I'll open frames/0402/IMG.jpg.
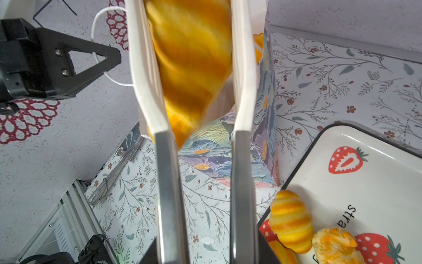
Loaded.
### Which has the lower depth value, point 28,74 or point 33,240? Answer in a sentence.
Point 28,74 is closer to the camera.

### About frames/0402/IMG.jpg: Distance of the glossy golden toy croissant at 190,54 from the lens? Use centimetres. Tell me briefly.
Maybe 11.0 cm.

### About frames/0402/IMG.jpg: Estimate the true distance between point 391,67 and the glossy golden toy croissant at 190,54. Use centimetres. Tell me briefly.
Approximately 48.1 cm.

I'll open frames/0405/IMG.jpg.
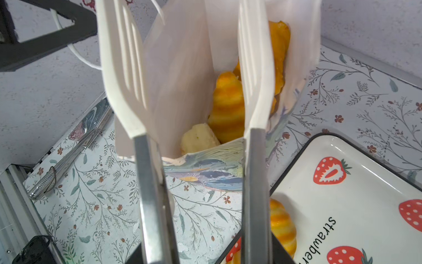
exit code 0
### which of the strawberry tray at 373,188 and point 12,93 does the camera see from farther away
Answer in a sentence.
I think point 12,93.

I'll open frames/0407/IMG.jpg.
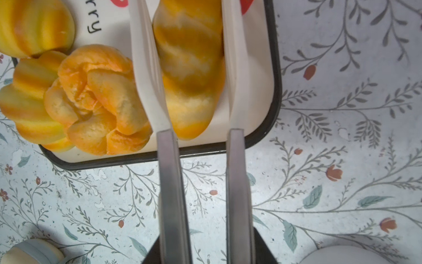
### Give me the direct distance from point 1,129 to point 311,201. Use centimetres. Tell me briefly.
roughly 38.5 cm

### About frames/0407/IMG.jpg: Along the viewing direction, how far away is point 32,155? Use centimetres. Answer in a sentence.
I'd estimate 24.5 cm.

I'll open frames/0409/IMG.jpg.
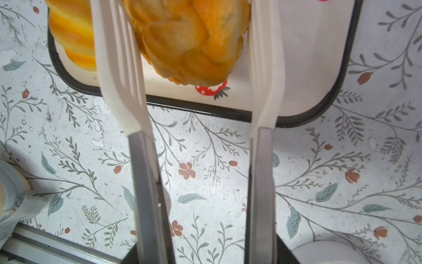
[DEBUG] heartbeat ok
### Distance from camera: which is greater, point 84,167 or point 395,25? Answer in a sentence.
Point 84,167 is deeper.

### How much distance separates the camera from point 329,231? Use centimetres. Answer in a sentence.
That's 17.8 cm.

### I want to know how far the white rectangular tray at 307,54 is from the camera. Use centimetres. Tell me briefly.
About 15.7 cm.

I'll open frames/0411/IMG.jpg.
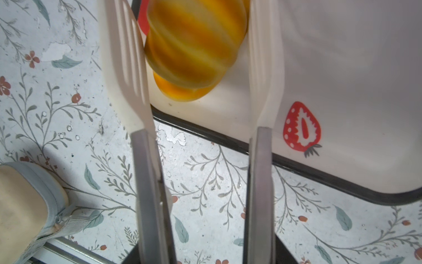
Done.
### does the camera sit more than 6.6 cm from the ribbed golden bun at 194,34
yes

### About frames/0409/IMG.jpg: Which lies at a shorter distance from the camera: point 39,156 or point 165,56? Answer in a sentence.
Point 165,56 is closer to the camera.

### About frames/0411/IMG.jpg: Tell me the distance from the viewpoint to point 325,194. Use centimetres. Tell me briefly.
Around 17.0 cm.

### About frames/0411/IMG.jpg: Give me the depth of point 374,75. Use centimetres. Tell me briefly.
About 14.4 cm.

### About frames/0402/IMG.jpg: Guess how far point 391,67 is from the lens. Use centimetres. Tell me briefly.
Depth: 38.6 cm.

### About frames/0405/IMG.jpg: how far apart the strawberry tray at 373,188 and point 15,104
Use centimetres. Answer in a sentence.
It's about 76.4 cm.

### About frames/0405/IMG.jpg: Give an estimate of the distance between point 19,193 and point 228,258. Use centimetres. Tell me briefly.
Looks like 53.1 cm.

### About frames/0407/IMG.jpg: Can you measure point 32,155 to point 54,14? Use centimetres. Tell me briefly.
Looks like 17.6 cm.

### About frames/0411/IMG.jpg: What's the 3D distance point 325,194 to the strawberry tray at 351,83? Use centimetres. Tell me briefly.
About 9.1 cm.

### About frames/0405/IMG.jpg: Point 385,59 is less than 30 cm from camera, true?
no

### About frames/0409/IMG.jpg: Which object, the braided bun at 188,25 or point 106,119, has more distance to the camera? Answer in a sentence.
I'd go with point 106,119.

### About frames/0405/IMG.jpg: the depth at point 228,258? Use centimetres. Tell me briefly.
32.1 cm or so.

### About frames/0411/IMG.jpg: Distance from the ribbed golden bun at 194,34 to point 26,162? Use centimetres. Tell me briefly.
Around 20.5 cm, point to point.

